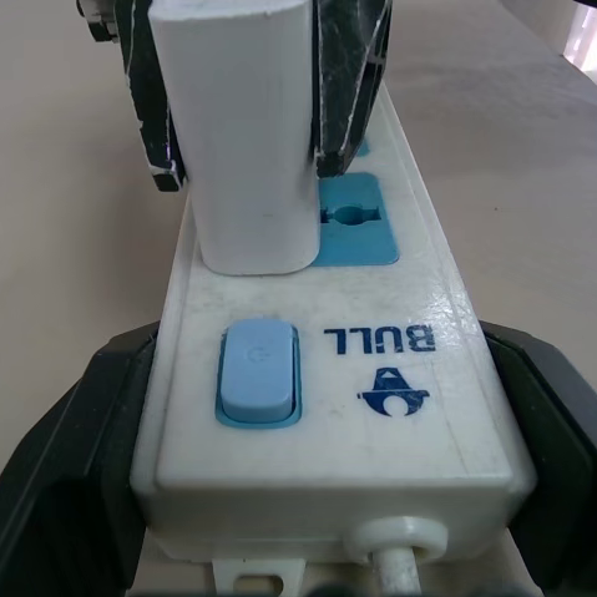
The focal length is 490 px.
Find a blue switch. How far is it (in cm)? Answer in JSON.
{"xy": [258, 370], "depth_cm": 7.6}
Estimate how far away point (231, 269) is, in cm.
9.4
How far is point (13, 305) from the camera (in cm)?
14.2
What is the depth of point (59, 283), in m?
0.147
